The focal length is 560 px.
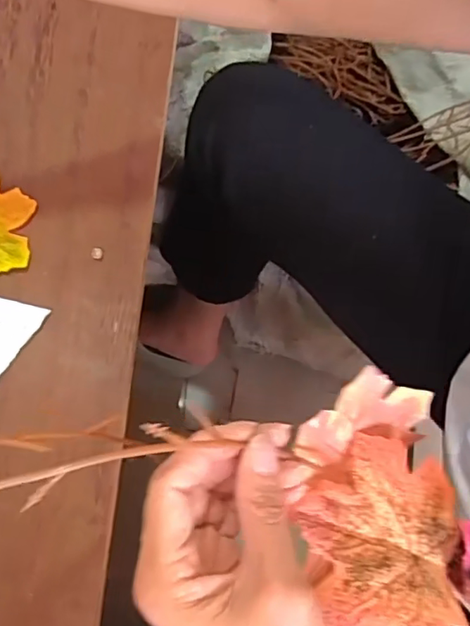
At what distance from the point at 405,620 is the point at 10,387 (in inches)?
10.05

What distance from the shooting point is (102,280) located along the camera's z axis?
15.33 inches

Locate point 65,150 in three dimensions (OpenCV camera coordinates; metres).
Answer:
(-0.134, -0.127, 0.427)

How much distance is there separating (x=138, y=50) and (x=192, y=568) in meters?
0.428

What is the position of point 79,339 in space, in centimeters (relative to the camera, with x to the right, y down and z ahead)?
(-10.7, 1.8, 37.0)

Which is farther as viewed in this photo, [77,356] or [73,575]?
[77,356]

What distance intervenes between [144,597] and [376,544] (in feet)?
0.368

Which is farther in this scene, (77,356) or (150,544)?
(77,356)

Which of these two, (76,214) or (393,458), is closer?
(393,458)

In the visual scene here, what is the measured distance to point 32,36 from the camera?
18.29 inches

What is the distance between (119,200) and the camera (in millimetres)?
415

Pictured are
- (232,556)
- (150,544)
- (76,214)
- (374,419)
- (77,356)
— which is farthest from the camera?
(76,214)

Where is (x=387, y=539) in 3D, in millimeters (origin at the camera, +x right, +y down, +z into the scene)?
(68, 105, 267)

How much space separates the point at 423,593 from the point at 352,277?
0.939 ft

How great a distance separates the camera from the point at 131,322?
14.96 inches

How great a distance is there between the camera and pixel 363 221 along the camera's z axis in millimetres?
476

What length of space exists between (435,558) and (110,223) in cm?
29.0

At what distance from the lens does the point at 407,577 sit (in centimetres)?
25.7

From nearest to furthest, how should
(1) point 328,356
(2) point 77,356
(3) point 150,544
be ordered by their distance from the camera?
1. (3) point 150,544
2. (2) point 77,356
3. (1) point 328,356

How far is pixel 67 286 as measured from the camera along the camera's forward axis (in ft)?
1.264

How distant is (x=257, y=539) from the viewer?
21.4 cm

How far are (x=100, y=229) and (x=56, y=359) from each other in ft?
0.337

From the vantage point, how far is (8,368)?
35.5 centimetres
